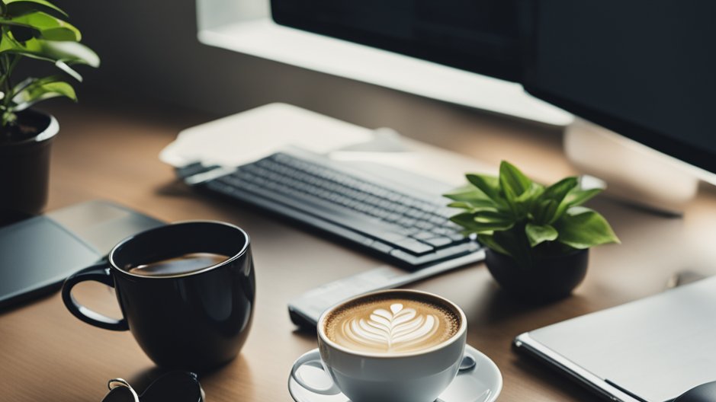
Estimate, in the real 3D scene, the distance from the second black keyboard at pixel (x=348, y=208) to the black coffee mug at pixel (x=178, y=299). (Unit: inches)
~13.7 in
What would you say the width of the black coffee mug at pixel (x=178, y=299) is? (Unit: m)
~0.109 m
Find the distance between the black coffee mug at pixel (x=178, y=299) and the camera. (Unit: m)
~1.097 m
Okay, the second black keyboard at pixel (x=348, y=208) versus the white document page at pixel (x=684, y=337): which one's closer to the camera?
the white document page
